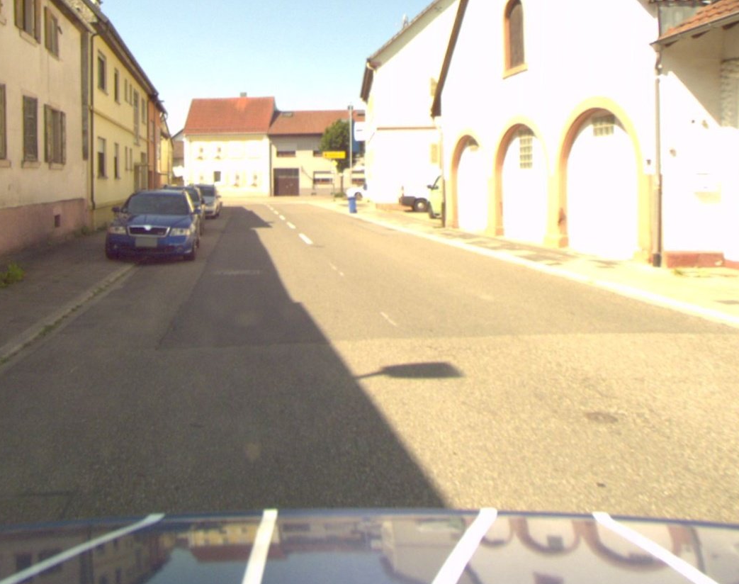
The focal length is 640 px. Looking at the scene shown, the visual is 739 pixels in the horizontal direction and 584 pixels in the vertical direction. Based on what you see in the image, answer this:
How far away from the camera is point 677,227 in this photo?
11.9 meters

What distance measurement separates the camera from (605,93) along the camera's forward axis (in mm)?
13078

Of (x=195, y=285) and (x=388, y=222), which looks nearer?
(x=195, y=285)

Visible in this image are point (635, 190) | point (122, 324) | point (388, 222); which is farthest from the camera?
point (388, 222)

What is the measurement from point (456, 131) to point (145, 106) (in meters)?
19.6

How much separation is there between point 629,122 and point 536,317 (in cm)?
588

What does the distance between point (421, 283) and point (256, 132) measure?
6247 cm

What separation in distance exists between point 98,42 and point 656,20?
640 inches

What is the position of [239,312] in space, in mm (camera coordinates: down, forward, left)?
(257, 8413, 1748)

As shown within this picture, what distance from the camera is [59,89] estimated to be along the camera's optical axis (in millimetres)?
15028

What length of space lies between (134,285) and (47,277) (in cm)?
169

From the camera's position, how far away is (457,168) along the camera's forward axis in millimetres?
21459

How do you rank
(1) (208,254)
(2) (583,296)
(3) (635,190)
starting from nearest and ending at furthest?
1. (2) (583,296)
2. (3) (635,190)
3. (1) (208,254)

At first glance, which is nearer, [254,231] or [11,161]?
[11,161]

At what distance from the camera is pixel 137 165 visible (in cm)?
2885

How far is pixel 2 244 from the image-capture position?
1118 cm

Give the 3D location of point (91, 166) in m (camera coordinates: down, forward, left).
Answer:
(-3.83, 18.69, 8.75)

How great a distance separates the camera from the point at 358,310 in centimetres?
859

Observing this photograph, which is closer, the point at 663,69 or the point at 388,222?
the point at 663,69

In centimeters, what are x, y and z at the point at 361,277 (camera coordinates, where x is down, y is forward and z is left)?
(-30, 1157, 23)

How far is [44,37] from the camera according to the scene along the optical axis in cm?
1359

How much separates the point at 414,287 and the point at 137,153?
74.8ft

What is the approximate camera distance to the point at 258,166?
70200 mm
